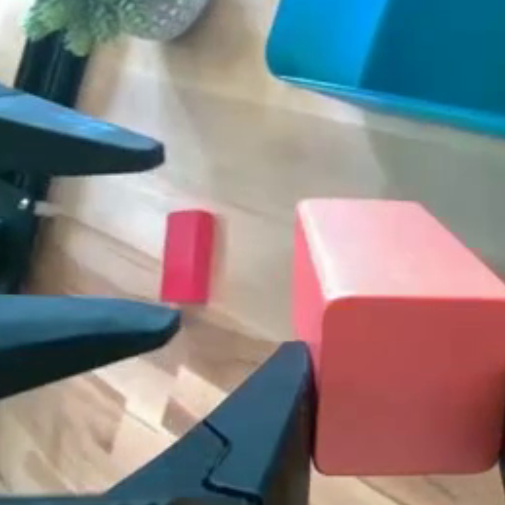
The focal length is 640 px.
After the wrist spins the camera half a turn around its viewing axis, where would the red block at x=190, y=225 be relative to the orange block at x=410, y=314: left or right?

Right

If the two objects were slid sideways until they lined up along the camera's line of sight, which would block the other from view, the orange block at x=410, y=314 or the red block at x=190, y=225?

The orange block

If the arm drove the camera straight at either of the red block at x=190, y=225 or the orange block at x=410, y=314 at the same speed, which would leave less time to stop before impact?

The orange block

Looking at a transparency of this image from the side where it reads correctly, is the orange block at x=410, y=314 to the left or right?

Right

